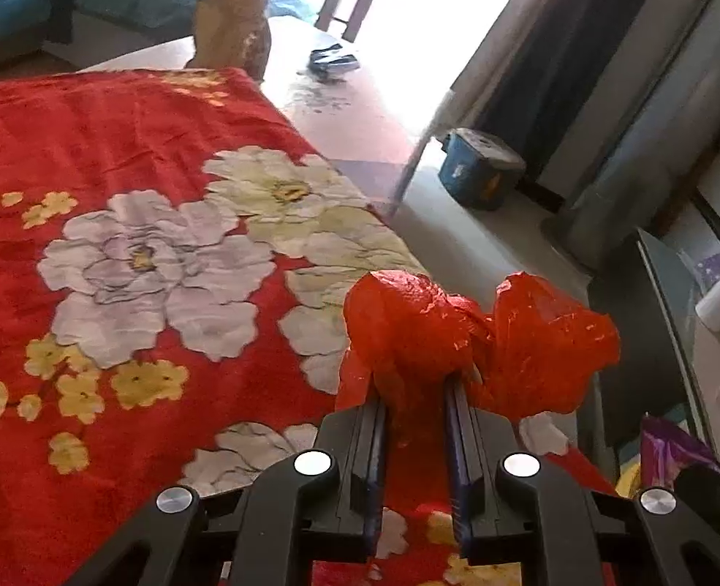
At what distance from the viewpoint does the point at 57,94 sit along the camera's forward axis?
0.373 meters

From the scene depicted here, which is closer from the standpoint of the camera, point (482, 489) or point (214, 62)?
point (482, 489)

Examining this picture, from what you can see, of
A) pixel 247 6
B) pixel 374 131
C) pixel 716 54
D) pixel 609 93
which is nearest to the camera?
pixel 247 6

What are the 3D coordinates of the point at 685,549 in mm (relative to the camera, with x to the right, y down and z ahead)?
(51, 44, 50)

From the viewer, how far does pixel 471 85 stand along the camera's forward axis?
5.904ft

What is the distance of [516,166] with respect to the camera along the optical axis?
5.612 feet

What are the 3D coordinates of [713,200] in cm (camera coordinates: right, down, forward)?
(141.5, -36.2, 137.3)

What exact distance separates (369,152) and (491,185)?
101.9cm

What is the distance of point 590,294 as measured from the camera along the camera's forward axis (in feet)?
4.392

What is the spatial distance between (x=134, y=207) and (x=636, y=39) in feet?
6.698

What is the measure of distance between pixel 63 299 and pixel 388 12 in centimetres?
260.4

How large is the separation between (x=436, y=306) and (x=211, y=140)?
0.364 meters

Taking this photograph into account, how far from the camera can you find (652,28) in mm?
1378

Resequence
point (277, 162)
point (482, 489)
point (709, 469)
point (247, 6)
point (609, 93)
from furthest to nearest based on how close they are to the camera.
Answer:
point (609, 93)
point (247, 6)
point (277, 162)
point (709, 469)
point (482, 489)

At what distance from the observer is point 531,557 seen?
60mm

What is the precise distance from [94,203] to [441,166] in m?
1.770

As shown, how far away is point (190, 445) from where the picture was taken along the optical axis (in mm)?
211

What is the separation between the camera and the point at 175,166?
1.177ft

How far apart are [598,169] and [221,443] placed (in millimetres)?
1911

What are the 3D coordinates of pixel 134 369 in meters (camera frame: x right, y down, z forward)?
(-0.126, 0.043, 0.224)

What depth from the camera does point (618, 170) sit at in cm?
157.9

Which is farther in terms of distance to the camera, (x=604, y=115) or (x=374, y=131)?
(x=604, y=115)
